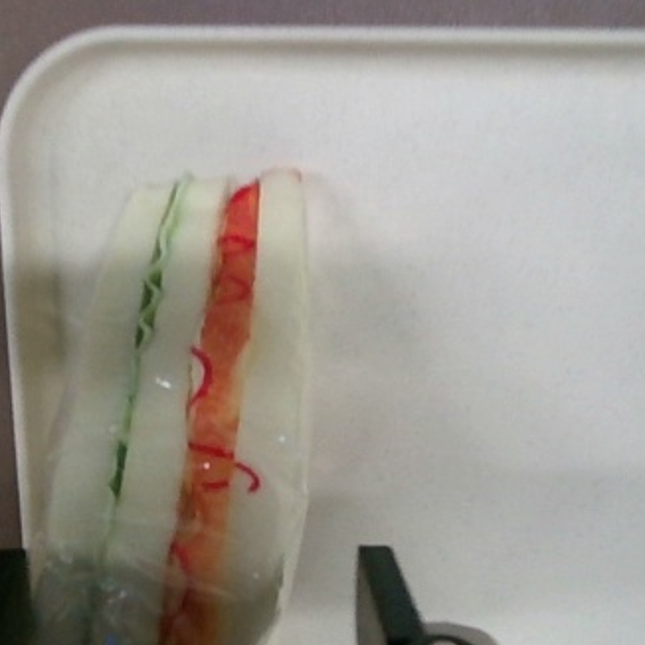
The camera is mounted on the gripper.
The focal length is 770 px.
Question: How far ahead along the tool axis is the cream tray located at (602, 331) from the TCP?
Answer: 0.056 metres

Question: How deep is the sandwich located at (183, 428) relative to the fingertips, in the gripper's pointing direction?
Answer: 0.006 metres

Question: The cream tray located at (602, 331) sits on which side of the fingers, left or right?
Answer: right

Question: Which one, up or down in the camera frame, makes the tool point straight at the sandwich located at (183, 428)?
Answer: up

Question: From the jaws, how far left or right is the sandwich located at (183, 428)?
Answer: left: 0.010 metres

